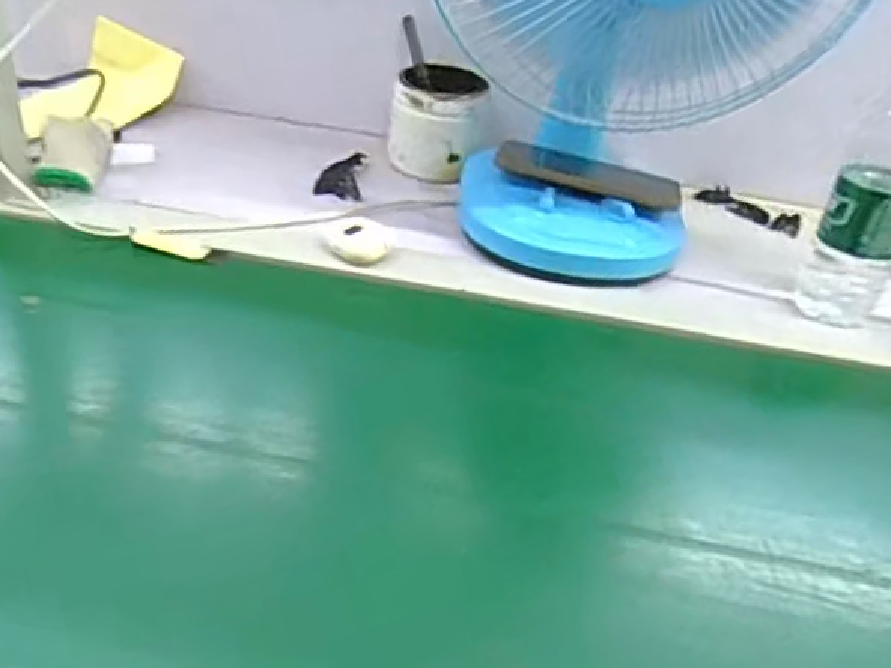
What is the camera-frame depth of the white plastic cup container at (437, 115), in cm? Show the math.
Edges: (437, 63), (437, 183)
Actual span across the line of sight: about 11.9 cm
Span in pixels = 183 - 63 = 120 px
Focal length: about 870 px
Distance from the camera = focal length * actual span / span in pixels = 870 * 11.9 / 120 = 86.3 cm
